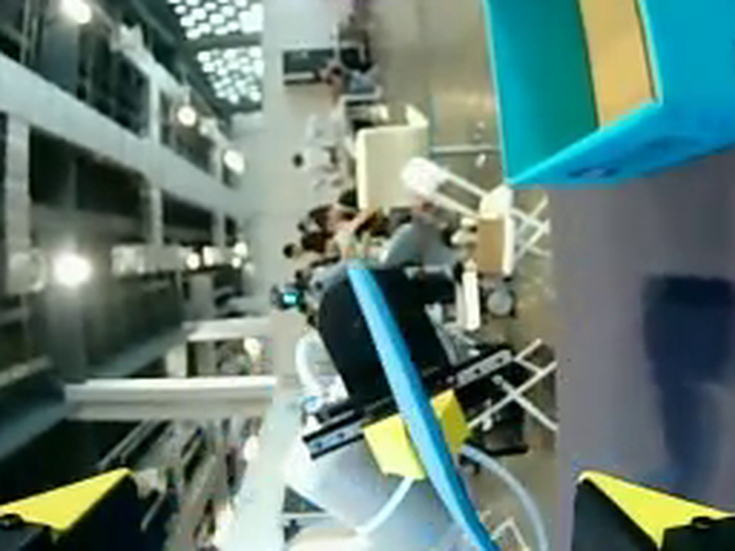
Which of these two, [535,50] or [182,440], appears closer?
[535,50]

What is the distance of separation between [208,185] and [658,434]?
769.7cm

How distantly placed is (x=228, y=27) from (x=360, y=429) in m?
8.14

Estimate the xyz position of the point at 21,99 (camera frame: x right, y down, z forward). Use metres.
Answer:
(-3.730, -1.893, 5.567)

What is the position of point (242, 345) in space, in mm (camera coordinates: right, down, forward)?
(-1631, 924, 7775)

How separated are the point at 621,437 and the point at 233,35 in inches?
312.59

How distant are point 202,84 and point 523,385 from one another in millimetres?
6457

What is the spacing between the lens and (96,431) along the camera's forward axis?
677.1 cm

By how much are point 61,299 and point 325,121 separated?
3.95m

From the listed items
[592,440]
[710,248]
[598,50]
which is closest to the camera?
[710,248]

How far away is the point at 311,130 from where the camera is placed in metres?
7.47

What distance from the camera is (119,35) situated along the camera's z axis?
701.2 centimetres

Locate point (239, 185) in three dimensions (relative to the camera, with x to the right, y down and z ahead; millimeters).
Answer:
(-1722, -1219, 7986)

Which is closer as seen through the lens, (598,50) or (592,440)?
(598,50)

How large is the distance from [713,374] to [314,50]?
24.632 ft

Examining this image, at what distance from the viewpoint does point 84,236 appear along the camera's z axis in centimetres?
687.8

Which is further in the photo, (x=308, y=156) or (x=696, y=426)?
(x=308, y=156)

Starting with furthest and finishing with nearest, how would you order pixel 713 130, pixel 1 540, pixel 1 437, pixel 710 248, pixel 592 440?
pixel 1 437 → pixel 592 440 → pixel 710 248 → pixel 713 130 → pixel 1 540

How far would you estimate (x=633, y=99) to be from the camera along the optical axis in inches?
24.72

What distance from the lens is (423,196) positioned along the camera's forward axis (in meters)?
2.58

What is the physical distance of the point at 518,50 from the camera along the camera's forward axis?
2.341ft

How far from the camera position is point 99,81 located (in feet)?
23.00

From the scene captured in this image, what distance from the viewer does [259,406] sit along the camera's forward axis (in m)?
6.69
